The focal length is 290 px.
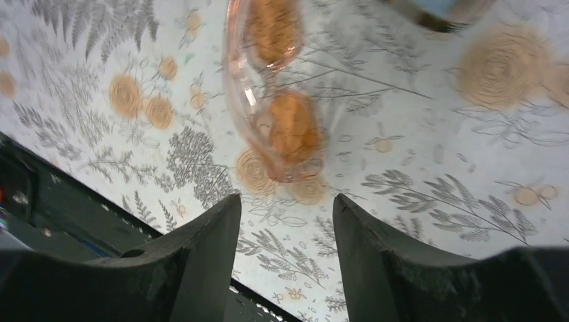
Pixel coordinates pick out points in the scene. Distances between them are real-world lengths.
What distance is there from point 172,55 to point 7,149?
0.271 meters

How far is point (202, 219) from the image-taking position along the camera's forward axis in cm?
10.8

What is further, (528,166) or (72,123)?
(72,123)

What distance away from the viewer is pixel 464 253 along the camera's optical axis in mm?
194

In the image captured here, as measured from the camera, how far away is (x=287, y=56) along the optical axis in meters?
0.207

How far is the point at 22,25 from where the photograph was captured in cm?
29.2

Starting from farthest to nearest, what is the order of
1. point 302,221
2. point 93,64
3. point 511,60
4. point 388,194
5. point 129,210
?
point 129,210
point 93,64
point 302,221
point 388,194
point 511,60

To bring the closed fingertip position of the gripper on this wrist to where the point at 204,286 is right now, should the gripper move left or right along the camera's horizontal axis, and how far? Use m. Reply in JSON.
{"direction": "left", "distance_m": 0.024}

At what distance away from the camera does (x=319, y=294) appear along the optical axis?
240 millimetres

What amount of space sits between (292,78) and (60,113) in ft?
0.849

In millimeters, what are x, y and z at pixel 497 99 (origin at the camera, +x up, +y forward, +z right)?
(38, 170, 124)

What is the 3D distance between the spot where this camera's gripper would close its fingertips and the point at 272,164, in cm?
8.3

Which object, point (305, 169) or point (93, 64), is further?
point (93, 64)

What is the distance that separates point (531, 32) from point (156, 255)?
21.1 cm

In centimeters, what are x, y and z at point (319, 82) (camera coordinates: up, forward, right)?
(5.7, 20.3, 2.2)

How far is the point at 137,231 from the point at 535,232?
1.089 ft

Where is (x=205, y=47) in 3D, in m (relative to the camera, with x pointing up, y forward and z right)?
(0.092, 0.228, -0.064)

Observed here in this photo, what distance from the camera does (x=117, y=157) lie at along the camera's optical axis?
285 mm

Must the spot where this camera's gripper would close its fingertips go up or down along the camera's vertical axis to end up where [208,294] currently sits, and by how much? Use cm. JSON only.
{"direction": "down", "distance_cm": 2.3}

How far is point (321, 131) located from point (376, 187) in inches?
2.20

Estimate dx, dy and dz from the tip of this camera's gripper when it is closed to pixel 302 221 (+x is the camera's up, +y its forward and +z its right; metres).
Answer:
(-0.027, 0.081, 0.013)

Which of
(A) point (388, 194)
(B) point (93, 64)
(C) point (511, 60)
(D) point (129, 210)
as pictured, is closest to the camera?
(C) point (511, 60)

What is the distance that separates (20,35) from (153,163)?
0.656 ft

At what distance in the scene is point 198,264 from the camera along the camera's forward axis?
83 millimetres

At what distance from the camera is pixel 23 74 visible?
30.7 centimetres

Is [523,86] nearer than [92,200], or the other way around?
[523,86]

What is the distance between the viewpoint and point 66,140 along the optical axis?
307 mm
